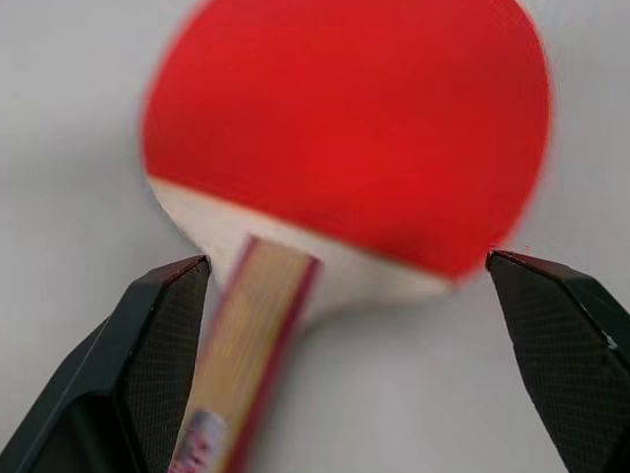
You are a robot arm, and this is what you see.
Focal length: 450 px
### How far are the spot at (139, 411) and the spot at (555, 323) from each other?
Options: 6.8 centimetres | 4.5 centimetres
6.8 centimetres

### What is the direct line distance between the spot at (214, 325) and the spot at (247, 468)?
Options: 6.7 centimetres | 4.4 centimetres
4.4 centimetres

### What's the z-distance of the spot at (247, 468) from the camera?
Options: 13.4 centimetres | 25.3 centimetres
13.4 centimetres

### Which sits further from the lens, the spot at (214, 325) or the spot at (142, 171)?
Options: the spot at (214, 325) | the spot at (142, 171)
the spot at (142, 171)

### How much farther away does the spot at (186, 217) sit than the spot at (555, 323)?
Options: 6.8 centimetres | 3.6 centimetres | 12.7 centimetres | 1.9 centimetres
6.8 centimetres

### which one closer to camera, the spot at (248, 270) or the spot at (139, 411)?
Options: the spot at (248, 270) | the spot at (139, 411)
the spot at (139, 411)

